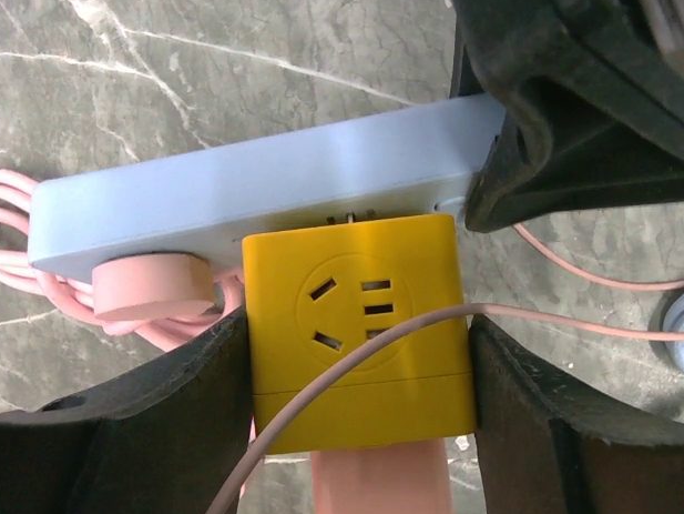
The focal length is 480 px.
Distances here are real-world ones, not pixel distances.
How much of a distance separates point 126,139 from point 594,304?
0.788 feet

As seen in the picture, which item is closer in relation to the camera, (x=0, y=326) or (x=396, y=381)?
(x=396, y=381)

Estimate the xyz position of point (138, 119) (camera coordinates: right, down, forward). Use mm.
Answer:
(-102, -69, 252)

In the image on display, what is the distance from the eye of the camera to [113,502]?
0.067 metres

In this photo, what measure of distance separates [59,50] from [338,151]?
0.201 m

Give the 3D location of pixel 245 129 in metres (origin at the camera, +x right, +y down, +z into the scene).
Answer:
(-0.046, -0.062, 0.239)

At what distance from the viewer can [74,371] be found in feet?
0.857

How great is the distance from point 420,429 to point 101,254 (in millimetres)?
105

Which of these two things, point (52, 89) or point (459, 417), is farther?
point (52, 89)

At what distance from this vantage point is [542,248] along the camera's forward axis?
206 millimetres

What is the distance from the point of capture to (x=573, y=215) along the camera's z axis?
204 mm

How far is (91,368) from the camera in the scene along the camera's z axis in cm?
25.9

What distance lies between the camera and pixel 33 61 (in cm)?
26.5

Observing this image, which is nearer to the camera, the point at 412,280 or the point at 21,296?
the point at 412,280

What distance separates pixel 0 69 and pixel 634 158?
0.305 metres

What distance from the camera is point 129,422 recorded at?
6.9 cm

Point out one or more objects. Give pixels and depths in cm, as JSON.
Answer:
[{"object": "pale blue-white socket bar", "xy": [254, 187], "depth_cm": 14.3}, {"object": "round pink plug", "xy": [142, 286], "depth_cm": 14.8}, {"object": "yellow cube adapter", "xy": [359, 328], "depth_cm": 12.5}]

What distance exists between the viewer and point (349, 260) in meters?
0.129
